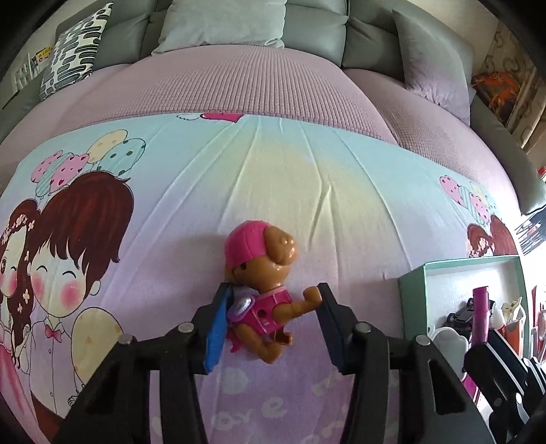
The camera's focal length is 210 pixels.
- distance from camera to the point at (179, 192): 0.153 m
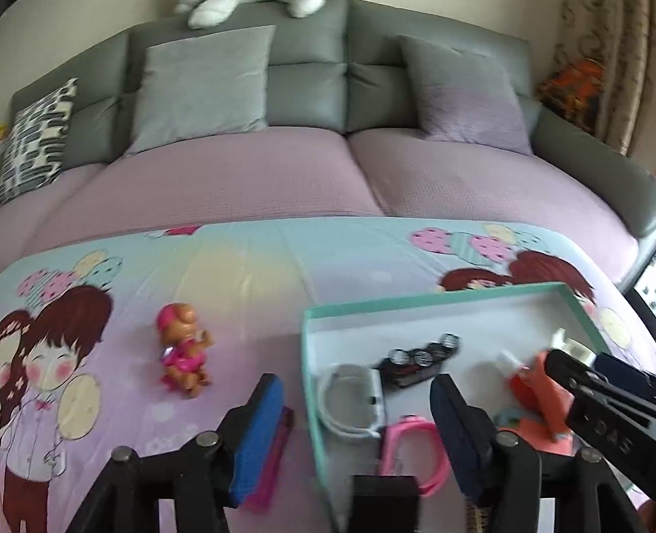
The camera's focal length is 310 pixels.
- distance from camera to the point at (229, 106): 0.706 m
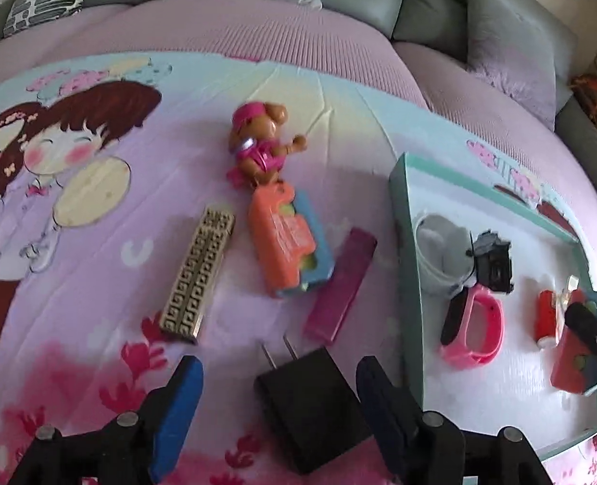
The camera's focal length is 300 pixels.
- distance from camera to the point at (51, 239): 0.150 m
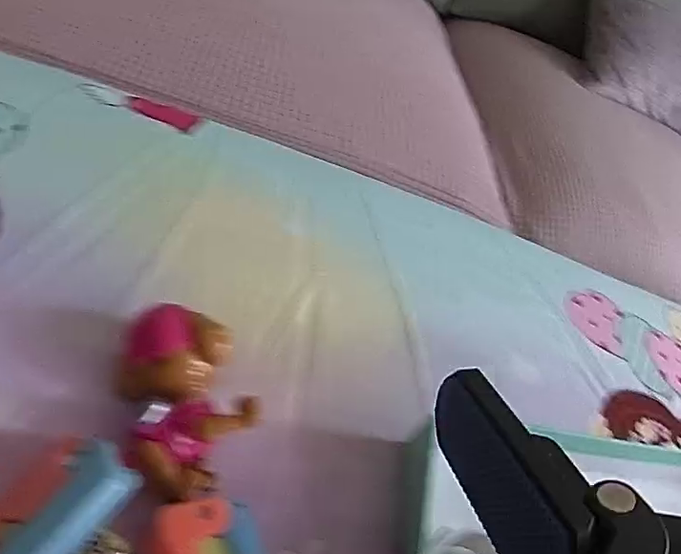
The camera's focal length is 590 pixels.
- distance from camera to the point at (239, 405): 0.221 m
